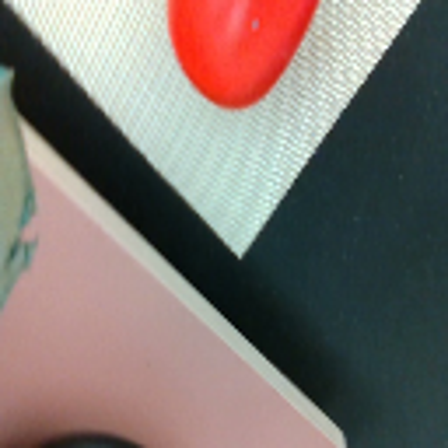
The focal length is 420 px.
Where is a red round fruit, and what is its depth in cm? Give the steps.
Location: (239, 43)
Edges: (176, 54), (292, 54)
Size in the image = 292 − 176 = 116 px
True size ≈ 3.8 cm
Distance from the camera = focal length × true size ÷ size in the image = 420 × 3.8 ÷ 116 = 13.8 cm
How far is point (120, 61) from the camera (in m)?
0.17
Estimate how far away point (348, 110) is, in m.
0.18
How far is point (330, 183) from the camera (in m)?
0.19
